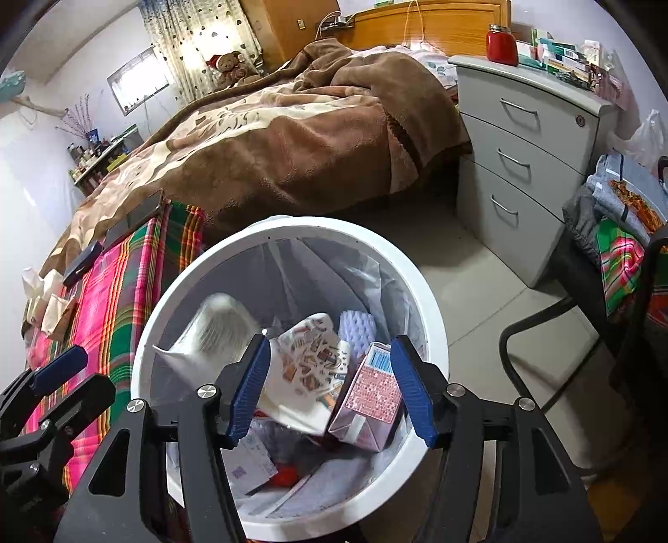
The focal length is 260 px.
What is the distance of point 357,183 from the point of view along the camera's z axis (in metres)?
0.591

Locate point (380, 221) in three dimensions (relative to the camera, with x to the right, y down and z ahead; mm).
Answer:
(194, -206, 914)

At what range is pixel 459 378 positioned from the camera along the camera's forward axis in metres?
0.541

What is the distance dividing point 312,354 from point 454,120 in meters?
0.670

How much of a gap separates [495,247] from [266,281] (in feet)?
2.449

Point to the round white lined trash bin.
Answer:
(434,326)

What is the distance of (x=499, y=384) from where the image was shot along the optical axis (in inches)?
19.54

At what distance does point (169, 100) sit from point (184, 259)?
2513 mm

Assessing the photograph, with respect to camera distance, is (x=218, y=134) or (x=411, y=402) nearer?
(x=411, y=402)

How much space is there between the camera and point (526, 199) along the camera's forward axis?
0.479 meters

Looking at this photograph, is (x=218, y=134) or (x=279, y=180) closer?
(x=279, y=180)

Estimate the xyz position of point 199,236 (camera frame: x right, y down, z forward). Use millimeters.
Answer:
(-235, -78, 432)

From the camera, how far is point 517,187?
485mm

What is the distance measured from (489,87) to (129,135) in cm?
268.1

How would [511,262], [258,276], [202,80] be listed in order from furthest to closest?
[202,80] > [511,262] > [258,276]

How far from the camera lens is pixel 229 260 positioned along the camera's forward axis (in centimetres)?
22.9

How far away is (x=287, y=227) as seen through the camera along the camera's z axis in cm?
21.7

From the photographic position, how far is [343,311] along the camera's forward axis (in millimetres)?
262
